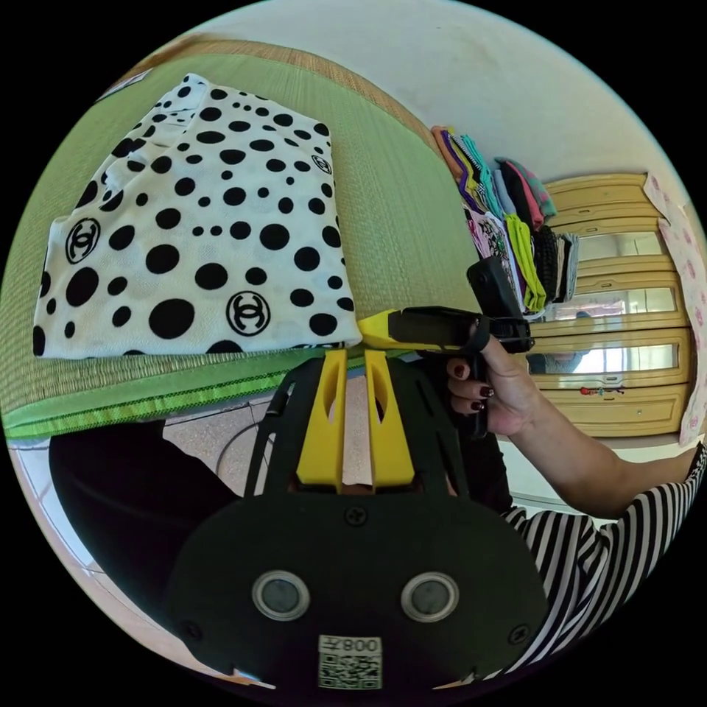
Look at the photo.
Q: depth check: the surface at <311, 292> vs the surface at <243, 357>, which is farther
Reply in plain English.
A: The surface at <311, 292> is the farther one.
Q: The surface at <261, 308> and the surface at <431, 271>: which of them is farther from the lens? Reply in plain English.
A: I think the surface at <431, 271>.
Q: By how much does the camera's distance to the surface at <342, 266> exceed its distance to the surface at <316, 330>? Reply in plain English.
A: My estimate is 0.044 m.
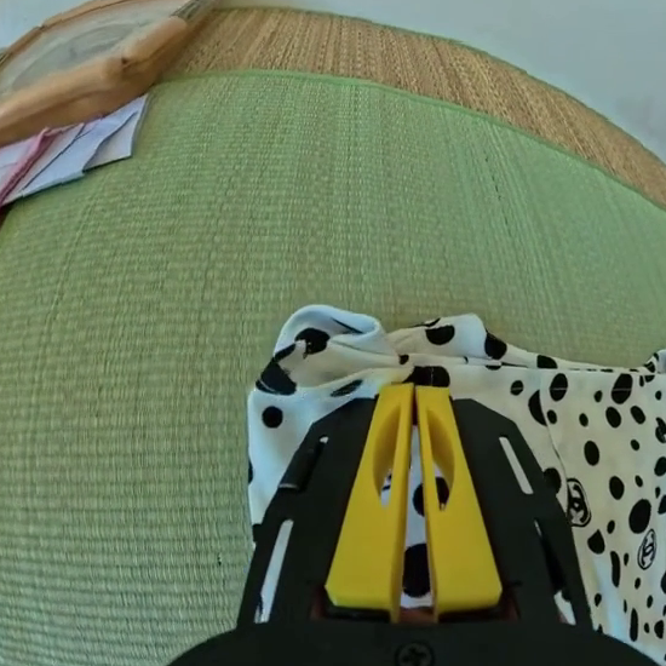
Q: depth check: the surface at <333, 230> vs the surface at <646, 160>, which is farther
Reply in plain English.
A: The surface at <646, 160> is the farther one.
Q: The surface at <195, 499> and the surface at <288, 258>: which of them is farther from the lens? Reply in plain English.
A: I think the surface at <288, 258>.
